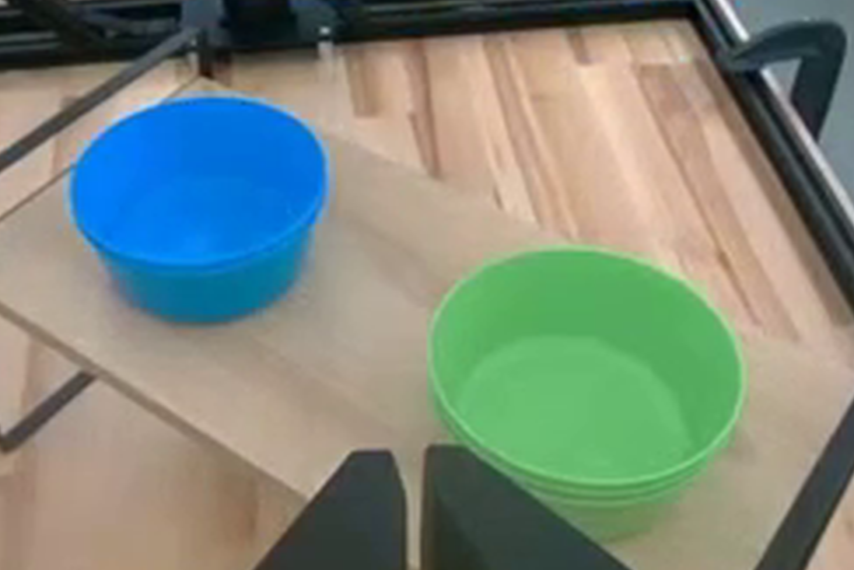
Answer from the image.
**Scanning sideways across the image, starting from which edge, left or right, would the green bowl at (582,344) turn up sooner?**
Right

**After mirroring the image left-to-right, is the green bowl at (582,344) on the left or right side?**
Left

